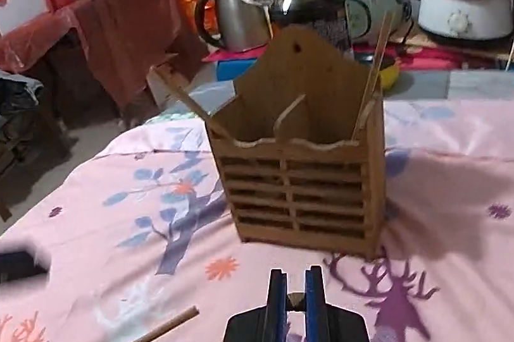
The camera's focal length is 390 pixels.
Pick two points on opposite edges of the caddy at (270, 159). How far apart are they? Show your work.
True size: about 20.1 cm
Opposite edges: (269, 244), (273, 33)
Apparent size = sqrt((273 - 269)^2 + (244 - 33)^2) = 211 px
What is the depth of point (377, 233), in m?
0.35
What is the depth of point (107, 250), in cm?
41.4
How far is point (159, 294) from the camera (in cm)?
34.9
